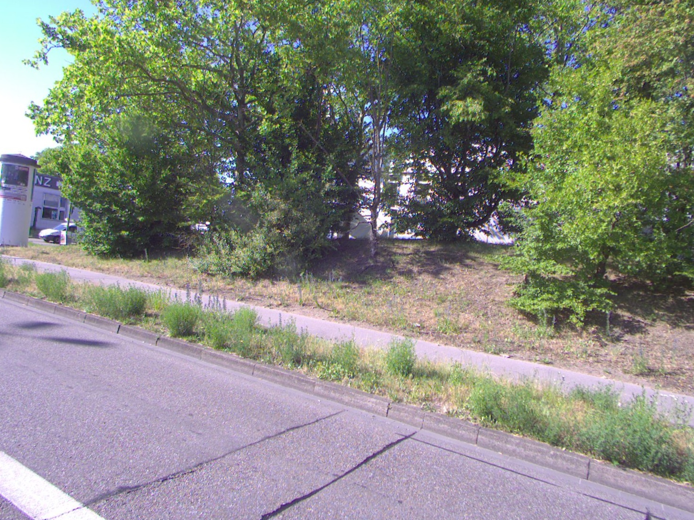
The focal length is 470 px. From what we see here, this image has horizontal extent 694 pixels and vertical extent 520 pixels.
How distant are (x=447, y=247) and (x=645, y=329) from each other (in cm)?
656

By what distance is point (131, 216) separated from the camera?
55.4 ft

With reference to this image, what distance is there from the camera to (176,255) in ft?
55.6

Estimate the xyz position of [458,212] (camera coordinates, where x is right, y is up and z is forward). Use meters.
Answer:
(3.66, 1.52, 15.55)

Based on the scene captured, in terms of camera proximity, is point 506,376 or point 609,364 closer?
point 506,376

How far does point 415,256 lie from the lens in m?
14.3

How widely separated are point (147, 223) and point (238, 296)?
6.51 meters

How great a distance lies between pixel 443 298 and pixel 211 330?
6462 mm

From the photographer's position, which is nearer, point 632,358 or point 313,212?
point 632,358

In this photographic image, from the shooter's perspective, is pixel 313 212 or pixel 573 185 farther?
pixel 313 212

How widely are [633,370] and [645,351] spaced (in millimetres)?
1037

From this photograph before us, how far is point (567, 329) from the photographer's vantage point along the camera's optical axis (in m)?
9.66

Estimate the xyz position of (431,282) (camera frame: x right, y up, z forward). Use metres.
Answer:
(2.25, -0.57, 12.50)

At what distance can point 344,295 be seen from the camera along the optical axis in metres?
12.2

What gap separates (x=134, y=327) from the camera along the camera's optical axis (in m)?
7.77

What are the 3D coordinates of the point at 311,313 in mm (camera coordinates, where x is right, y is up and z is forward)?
(-842, -1229, 11057)

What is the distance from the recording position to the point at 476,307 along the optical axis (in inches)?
428

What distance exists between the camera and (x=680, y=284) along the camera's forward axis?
35.5ft

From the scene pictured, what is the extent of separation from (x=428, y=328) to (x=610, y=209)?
13.4 ft

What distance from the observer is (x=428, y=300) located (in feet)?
38.0

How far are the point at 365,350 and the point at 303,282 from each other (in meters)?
5.89

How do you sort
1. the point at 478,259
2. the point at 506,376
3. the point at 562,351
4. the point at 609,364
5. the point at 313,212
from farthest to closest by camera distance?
1. the point at 313,212
2. the point at 478,259
3. the point at 562,351
4. the point at 609,364
5. the point at 506,376

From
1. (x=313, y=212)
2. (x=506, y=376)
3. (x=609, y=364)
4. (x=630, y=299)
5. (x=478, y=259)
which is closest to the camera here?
(x=506, y=376)
